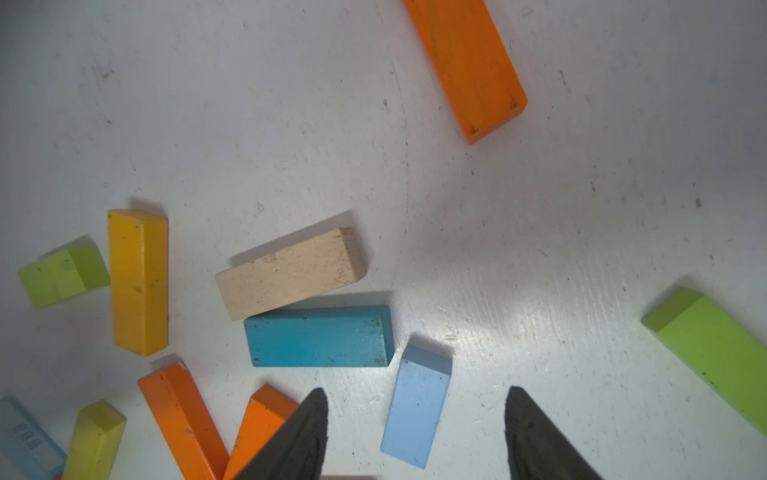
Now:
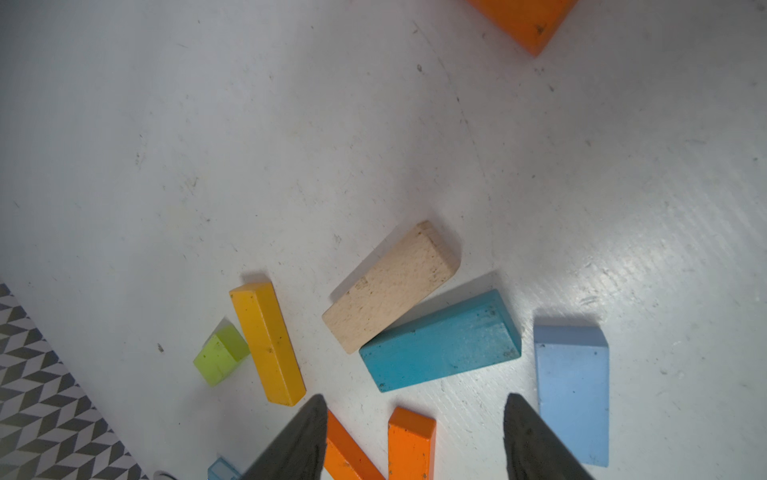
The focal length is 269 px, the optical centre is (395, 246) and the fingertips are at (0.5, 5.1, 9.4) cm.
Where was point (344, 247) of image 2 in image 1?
[264, 218]
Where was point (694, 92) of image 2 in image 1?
[549, 221]
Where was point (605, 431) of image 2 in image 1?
[431, 440]
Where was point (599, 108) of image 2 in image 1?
[496, 202]
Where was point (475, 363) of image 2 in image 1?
[350, 361]
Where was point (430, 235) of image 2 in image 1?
[347, 241]
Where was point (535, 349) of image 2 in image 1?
[400, 363]
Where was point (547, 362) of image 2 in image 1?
[406, 376]
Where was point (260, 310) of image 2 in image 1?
[142, 243]
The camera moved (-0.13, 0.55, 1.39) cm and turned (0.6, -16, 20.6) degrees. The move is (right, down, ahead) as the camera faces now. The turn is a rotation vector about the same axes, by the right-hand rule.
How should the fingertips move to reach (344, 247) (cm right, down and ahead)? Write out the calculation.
Same point in image 1: (264, 218)
Lens distortion: small
Corrected for the turn = (264, 218) rotated by (-0.6, 16, -20.6) degrees = (346, 254)
Shift in y = 254 - 247 = 7 px, too small to triangulate
Depth ~ 15.8 cm
Right of the camera = (x - centre x) * depth / focal length = (344 - 395) * 15.8 / 269 = -3.0 cm
Down from the camera = (y - centre y) * depth / focal length = (247 - 246) * 15.8 / 269 = 0.1 cm
Offset = (right, down, depth) - fingertips = (-3.0, 0.1, 15.8) - (0.5, 5.1, 9.4) = (-3.5, -5.0, 6.4) cm
If I closed now, would that point be between the fingertips? no
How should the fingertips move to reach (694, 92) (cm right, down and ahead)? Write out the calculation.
Same point in image 1: (549, 221)
Lens distortion: small
Corrected for the turn = (549, 221) rotated by (-0.6, 16, -20.6) degrees = (644, 138)
Shift in x = 644 - 694 = -50 px
Pixels from centre = 644 - 395 = 249 px
Depth = (focal length * move right - pixels from centre * move ahead) / shift = (269 * (-0.13) - 249 * 1.39) / (-50) = (-34.97 - 346.11) / (-50) = -381.08 / (-50) = 7.6 cm
Right of the camera ~ 8.5 cm
Down from the camera ~ -4.1 cm
Offset = (right, down, depth) - fingertips = (8.5, -4.1, 7.6) - (0.5, 5.1, 9.4) = (8.0, -9.2, -1.8) cm
If I closed now, would that point be between the fingertips? no
